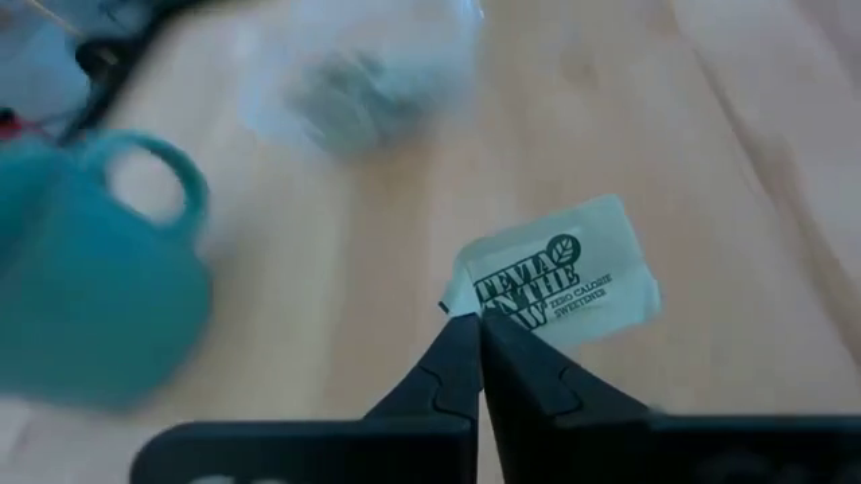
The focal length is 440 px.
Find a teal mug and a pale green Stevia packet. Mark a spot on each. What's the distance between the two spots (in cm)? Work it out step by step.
Teal mug: at (105, 295), depth ≈ 18.8 cm
Pale green Stevia packet: at (557, 270), depth ≈ 11.7 cm
Gap across the image ≈ 17.7 cm
Depth gap = 18.8 - 11.7 = 7.1 cm
Distance = √(gap across the image² + depth gap²) = √(17.7² + 7.1²) = 19.1 cm
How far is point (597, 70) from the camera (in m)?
0.233
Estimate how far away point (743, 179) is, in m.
0.173
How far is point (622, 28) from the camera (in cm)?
24.4
